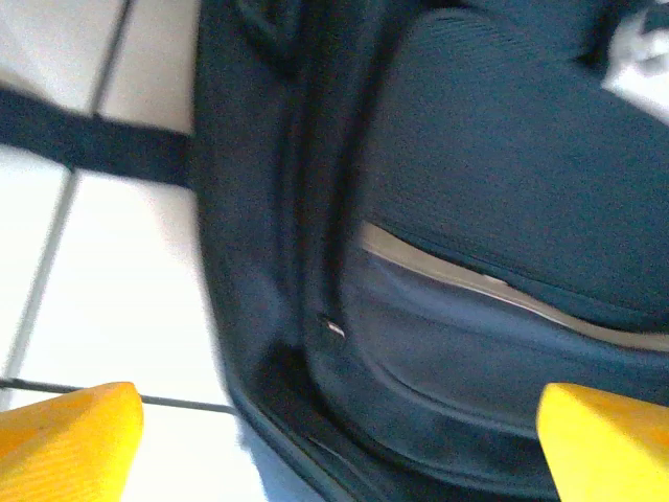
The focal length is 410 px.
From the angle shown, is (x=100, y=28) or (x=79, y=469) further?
(x=100, y=28)

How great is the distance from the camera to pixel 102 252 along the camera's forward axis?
174 mm

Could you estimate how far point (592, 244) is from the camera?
26.4 centimetres

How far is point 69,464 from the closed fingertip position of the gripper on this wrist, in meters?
0.052

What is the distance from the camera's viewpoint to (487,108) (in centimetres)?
23.2

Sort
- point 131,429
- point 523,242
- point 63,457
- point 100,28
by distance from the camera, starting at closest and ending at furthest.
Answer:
1. point 63,457
2. point 131,429
3. point 100,28
4. point 523,242

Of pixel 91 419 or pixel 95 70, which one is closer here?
pixel 91 419

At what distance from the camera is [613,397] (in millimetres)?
82

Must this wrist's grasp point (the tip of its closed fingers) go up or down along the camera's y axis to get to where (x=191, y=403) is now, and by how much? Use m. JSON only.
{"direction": "down", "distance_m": 0.036}

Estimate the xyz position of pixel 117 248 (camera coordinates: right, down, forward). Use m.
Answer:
(-0.092, -0.002, 0.176)

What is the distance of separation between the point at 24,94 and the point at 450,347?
21.7cm

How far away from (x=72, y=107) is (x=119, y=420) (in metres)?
0.139

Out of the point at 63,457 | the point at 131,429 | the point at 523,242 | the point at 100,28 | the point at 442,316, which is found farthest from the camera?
the point at 523,242

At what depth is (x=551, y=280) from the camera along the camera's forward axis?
253mm

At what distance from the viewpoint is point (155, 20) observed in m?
0.176

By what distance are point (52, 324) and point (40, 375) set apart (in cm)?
2.2

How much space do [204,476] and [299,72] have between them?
0.195 metres

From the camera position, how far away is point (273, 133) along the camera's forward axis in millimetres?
186

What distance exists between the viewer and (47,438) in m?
0.066

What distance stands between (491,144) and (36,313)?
0.238m

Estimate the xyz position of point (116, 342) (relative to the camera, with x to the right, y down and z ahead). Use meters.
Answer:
(-0.094, 0.039, 0.178)

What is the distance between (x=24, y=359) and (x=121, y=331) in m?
0.037

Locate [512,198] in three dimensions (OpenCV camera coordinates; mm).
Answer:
(106, -33, 243)

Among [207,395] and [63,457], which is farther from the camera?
[207,395]

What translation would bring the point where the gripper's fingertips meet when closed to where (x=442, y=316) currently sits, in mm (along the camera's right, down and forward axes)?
(54, -2, 116)

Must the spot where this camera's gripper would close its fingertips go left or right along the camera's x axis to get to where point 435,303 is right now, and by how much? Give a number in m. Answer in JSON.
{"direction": "right", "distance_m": 0.050}

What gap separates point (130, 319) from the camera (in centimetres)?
18.0
